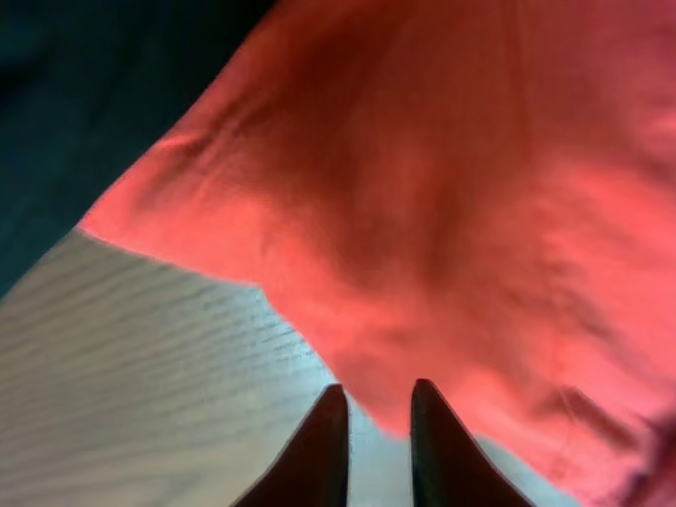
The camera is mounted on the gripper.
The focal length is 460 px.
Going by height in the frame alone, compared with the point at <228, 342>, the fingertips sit lower.
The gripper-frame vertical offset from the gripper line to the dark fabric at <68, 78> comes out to 6.3 cm up.
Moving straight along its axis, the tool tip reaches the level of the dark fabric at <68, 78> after 5.0 cm.
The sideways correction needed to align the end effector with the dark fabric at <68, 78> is 7.8 cm left.
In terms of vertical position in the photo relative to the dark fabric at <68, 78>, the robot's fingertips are further down.
